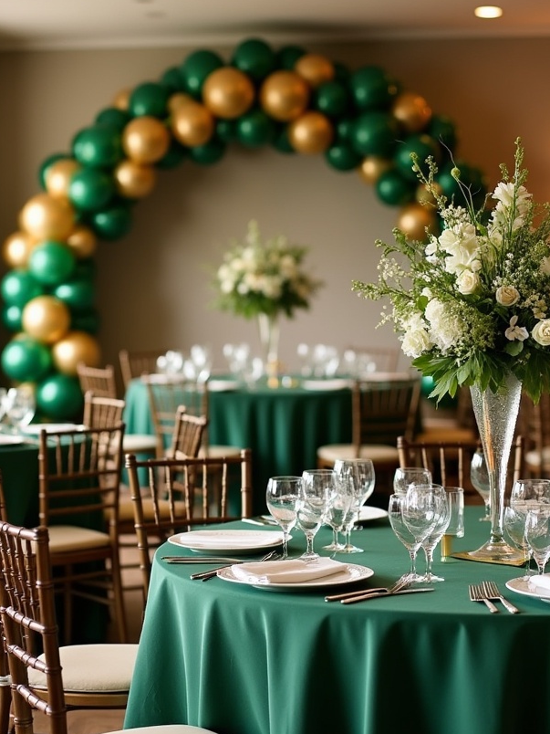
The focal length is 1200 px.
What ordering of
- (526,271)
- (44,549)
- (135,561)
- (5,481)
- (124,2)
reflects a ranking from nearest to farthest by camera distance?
1. (44,549)
2. (526,271)
3. (5,481)
4. (135,561)
5. (124,2)

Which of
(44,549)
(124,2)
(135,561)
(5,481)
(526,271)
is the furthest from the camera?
(124,2)

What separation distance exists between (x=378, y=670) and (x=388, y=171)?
267 inches

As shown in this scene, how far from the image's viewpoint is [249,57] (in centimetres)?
866

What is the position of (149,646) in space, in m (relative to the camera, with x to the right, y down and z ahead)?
(-0.30, 0.66, 2.81)

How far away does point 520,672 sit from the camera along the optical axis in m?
2.36

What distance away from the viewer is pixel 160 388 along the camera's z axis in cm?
725

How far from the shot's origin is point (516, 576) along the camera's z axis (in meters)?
2.74

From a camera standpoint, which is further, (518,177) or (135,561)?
(135,561)

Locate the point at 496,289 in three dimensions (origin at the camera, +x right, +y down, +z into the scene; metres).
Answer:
(0.52, -0.18, 2.84)

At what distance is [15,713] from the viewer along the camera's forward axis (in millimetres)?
2640

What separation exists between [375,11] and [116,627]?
5262mm

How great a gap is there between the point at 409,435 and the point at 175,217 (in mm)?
3515

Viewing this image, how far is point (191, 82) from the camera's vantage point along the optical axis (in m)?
8.76

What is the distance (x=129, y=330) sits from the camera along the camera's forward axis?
998 centimetres

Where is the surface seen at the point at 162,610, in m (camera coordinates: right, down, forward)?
(-0.26, 0.57, 2.79)

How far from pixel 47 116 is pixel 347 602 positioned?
8043 mm

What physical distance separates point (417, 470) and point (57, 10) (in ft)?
21.2

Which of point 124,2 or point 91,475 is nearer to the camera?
point 91,475

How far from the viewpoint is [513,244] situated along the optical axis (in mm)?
2871

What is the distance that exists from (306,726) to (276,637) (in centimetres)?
19

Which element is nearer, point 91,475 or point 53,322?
point 91,475

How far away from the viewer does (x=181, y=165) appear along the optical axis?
9.82 meters
